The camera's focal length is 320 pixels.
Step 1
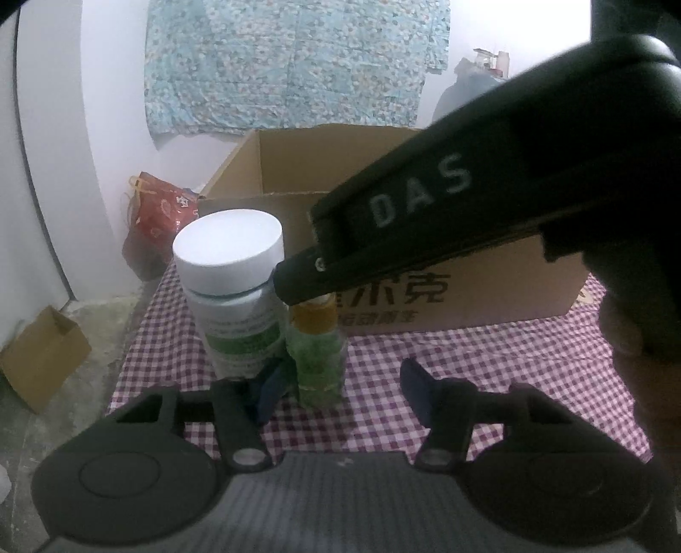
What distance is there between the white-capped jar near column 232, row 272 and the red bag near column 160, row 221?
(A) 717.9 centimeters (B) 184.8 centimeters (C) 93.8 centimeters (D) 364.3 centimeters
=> (C) 93.8 centimeters
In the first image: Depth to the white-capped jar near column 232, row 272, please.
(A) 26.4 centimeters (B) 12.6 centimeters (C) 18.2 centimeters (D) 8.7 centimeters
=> (B) 12.6 centimeters
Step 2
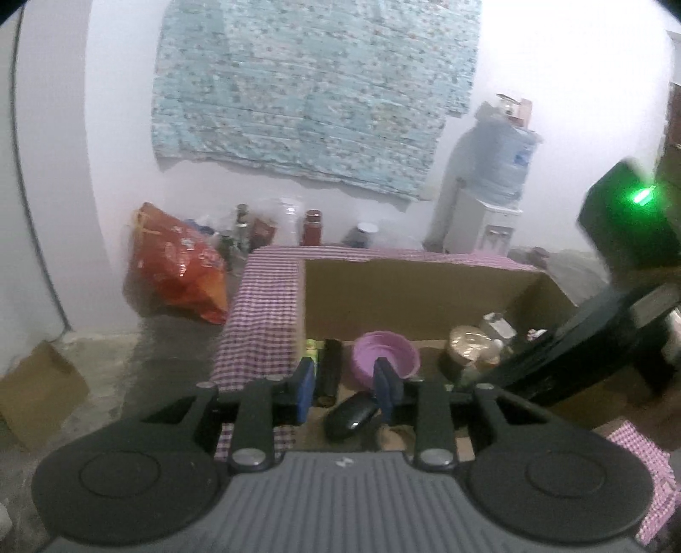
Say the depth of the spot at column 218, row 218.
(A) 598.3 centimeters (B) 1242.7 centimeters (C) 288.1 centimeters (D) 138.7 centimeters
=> (D) 138.7 centimeters
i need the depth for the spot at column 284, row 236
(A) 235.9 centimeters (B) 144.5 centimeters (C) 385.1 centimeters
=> (B) 144.5 centimeters
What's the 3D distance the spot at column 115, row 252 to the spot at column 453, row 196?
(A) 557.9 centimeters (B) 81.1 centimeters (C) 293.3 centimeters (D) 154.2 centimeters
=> (D) 154.2 centimeters
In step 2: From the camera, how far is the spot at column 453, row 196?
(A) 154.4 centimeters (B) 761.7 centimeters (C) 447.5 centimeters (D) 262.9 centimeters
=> (A) 154.4 centimeters
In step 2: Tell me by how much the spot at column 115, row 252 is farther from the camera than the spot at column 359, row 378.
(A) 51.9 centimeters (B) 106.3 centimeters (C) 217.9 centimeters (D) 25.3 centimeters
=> (A) 51.9 centimeters
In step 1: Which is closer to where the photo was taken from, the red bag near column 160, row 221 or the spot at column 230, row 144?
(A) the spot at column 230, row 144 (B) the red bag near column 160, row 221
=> (B) the red bag near column 160, row 221
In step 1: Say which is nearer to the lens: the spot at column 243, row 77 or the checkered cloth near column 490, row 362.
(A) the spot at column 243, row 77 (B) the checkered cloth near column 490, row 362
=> (B) the checkered cloth near column 490, row 362
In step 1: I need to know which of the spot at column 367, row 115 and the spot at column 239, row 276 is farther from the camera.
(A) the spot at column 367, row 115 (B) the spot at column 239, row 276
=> (A) the spot at column 367, row 115
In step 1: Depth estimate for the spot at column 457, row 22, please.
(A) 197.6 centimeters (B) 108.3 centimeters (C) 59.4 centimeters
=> (B) 108.3 centimeters
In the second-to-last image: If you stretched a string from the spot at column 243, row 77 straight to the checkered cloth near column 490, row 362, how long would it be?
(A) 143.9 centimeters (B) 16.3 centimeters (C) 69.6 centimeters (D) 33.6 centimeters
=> (A) 143.9 centimeters
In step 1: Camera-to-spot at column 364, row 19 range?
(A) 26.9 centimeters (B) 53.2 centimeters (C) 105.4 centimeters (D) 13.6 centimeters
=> (C) 105.4 centimeters
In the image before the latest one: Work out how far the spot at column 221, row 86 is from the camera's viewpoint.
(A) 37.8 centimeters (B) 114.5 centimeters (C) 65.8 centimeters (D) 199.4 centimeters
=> (B) 114.5 centimeters
